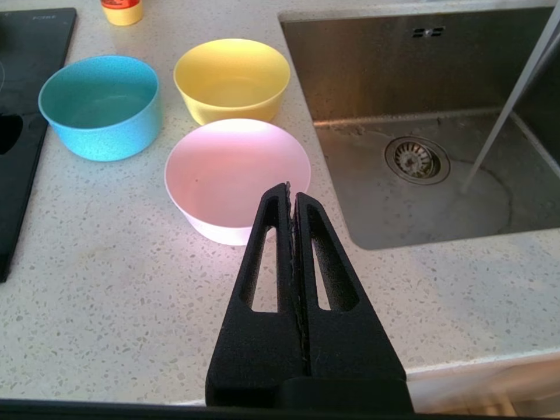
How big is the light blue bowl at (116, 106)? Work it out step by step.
True size: about 11.1 cm
Edge pixels: (43, 115), (159, 102)
Size in the image = sqrt((159 - 43)^2 + (115 - 102)^2) = 117 px
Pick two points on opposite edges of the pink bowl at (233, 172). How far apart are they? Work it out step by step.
True size: about 11.7 cm
Edge pixels: (185, 216), (282, 130)
Size in the image = sqrt((282 - 185)^2 + (216 - 130)^2) = 130 px
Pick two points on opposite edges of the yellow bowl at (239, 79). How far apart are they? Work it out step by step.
True size: about 12.0 cm
Edge pixels: (176, 83), (289, 77)
Size in the image = sqrt((289 - 176)^2 + (83 - 77)^2) = 113 px
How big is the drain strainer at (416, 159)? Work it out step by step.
True size: about 11.8 cm
Edge pixels: (385, 152), (449, 168)
Size in the image = sqrt((449 - 385)^2 + (168 - 152)^2) = 66 px
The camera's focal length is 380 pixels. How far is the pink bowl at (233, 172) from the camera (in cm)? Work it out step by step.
Depth = focal length * true size / size in the image = 380 * 11.7 / 130 = 34.2 cm
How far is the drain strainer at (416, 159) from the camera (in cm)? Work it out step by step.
Depth = focal length * true size / size in the image = 380 * 11.8 / 66 = 67.9 cm
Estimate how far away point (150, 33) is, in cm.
52.3
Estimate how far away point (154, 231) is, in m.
0.34
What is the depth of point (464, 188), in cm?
67.3
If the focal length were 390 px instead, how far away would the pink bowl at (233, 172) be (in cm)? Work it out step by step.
Depth = focal length * true size / size in the image = 390 * 11.7 / 130 = 35.1 cm
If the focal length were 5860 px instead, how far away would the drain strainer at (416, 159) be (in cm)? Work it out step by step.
Depth = focal length * true size / size in the image = 5860 * 11.8 / 66 = 1047.7 cm
